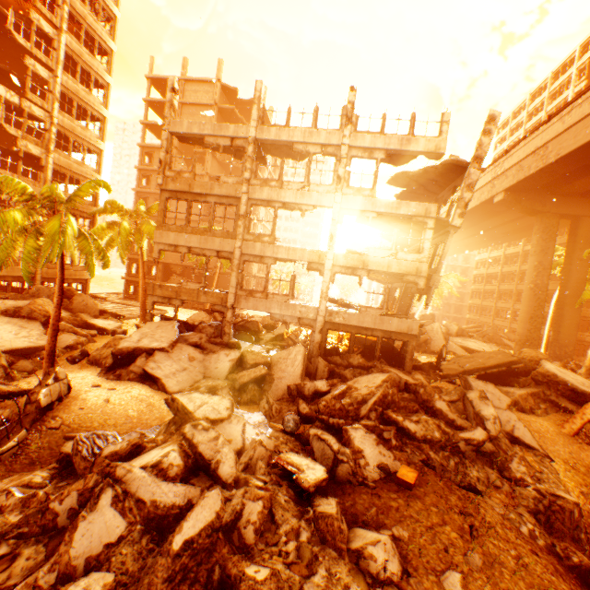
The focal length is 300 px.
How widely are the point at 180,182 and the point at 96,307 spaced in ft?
39.6

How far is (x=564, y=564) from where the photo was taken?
20.9 feet

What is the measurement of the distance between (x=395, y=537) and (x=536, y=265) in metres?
29.1

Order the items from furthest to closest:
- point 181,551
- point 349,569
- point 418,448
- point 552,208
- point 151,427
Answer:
point 552,208 > point 151,427 > point 418,448 > point 349,569 > point 181,551

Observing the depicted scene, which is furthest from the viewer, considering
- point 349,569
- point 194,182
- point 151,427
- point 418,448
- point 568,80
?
point 568,80

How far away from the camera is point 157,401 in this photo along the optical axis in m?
11.2

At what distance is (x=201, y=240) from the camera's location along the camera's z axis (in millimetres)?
16438

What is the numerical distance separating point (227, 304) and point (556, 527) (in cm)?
1454

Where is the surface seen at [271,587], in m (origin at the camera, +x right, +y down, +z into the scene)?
(-0.30, 3.74, 3.77)

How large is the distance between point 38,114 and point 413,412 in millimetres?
30644

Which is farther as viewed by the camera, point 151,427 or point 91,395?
point 91,395

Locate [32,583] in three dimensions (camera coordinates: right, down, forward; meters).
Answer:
(-3.18, 3.49, 3.57)

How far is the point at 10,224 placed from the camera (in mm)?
10469

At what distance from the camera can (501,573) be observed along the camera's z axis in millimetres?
5320

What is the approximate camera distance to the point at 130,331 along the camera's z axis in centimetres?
2092

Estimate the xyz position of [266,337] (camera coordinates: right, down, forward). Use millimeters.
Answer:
(-1943, 2963, 20391)

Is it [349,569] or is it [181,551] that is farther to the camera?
[349,569]

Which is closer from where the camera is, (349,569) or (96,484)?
(96,484)

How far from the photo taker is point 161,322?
52.6 feet

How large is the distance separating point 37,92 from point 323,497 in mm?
36541

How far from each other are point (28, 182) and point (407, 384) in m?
28.3

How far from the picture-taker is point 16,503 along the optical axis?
514 cm

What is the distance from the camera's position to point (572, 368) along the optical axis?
20781 millimetres
